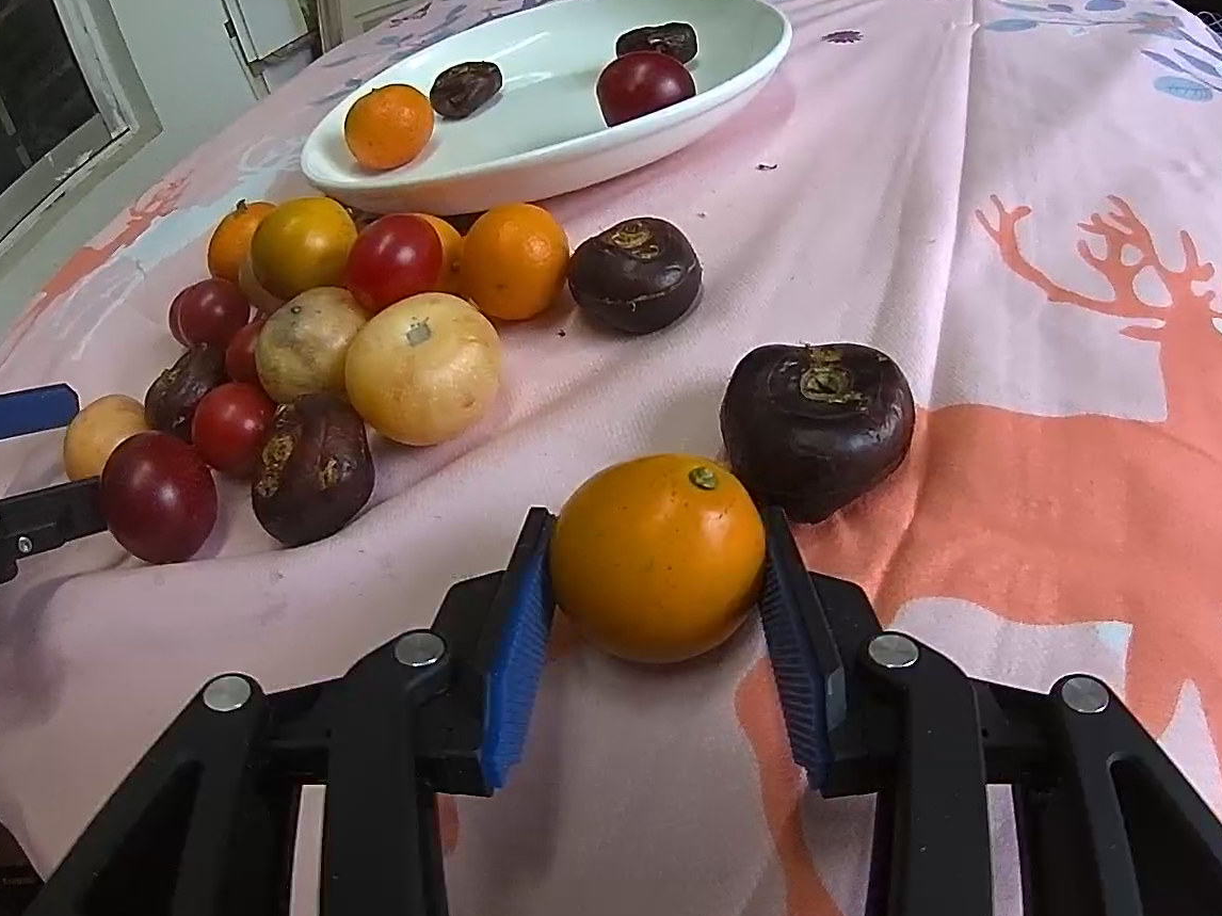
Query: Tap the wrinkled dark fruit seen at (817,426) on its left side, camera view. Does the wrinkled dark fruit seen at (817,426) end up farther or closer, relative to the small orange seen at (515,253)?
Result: farther
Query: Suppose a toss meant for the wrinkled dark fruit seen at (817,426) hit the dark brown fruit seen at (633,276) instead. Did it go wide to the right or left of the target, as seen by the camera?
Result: left
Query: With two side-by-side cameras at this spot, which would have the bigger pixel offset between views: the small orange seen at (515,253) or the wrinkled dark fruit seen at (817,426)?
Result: the wrinkled dark fruit
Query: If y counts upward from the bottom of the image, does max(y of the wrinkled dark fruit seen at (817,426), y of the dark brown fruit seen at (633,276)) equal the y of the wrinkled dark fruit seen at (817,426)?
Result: no
